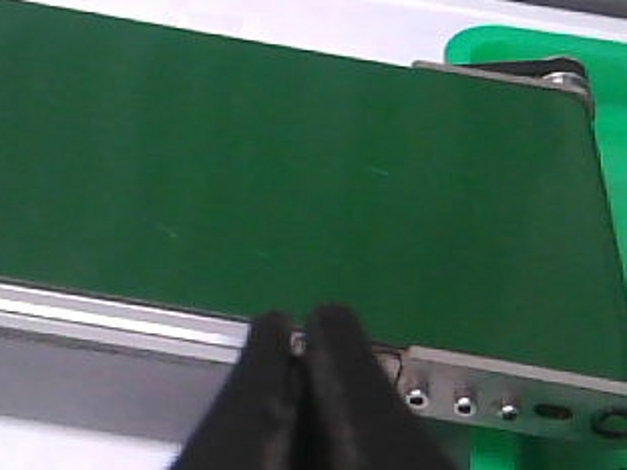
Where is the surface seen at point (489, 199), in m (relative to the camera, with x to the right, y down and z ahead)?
(0.065, -0.013, 0.368)

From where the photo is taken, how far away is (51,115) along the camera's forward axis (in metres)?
0.36

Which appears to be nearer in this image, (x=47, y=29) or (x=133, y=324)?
(x=133, y=324)

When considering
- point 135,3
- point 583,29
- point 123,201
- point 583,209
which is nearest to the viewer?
point 123,201

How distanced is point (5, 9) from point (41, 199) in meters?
0.12

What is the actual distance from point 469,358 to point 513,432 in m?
0.04

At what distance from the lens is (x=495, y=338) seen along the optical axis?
0.32 m

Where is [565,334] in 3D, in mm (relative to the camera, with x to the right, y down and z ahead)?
(81, 31, 325)

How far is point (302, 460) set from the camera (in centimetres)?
9.2

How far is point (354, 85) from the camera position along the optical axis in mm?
404

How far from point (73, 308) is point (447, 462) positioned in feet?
0.80

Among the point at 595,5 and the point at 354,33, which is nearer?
the point at 354,33

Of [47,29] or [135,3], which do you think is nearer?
[47,29]

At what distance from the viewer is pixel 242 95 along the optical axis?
390 mm

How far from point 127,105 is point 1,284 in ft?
0.31

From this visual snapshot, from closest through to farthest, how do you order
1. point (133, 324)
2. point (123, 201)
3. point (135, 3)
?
point (133, 324) < point (123, 201) < point (135, 3)

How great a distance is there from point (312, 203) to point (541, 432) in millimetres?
107

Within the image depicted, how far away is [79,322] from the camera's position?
1.030ft

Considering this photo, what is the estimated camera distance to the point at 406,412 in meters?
0.09

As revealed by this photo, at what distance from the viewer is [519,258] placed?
34.8 cm

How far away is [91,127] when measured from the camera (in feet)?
1.19

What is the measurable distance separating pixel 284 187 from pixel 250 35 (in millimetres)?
206

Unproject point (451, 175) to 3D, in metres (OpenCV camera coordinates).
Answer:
(0.052, -0.022, 0.374)
